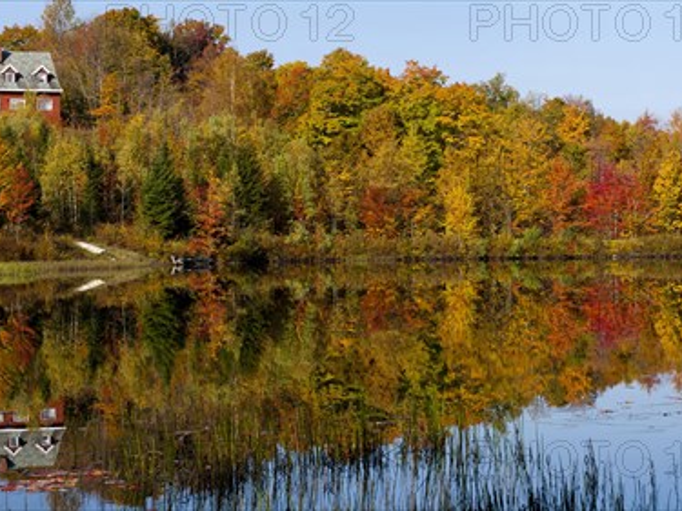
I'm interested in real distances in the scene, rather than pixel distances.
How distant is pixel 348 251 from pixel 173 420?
48209 millimetres

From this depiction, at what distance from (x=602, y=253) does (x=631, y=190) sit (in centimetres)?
592

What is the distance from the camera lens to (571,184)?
219ft

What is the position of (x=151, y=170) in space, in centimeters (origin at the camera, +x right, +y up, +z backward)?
(-979, 443, -5672)

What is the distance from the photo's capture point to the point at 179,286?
41240mm

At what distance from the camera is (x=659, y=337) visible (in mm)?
23423

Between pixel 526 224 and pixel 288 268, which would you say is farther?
pixel 526 224

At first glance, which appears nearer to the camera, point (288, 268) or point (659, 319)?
point (659, 319)

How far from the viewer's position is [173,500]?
9.60m

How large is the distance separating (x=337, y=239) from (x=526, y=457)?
164ft

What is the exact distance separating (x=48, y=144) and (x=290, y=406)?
4890cm

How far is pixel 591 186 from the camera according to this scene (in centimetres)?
6927

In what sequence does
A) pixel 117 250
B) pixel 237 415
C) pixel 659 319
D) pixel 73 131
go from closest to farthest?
pixel 237 415
pixel 659 319
pixel 117 250
pixel 73 131

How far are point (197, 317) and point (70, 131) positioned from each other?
131 feet

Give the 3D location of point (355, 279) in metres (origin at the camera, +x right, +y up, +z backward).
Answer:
(0.60, -0.98, -45.72)

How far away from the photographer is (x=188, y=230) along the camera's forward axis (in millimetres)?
58593

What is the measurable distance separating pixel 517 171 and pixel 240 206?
17436mm

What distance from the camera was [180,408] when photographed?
1425 cm

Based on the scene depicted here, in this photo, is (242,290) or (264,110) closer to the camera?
(242,290)

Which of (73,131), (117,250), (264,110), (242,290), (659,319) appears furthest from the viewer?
(264,110)

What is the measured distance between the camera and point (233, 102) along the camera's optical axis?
77.0 metres

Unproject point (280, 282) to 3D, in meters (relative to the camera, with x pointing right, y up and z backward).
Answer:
(-2.38, -1.08, -43.69)

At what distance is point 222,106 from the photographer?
77235mm
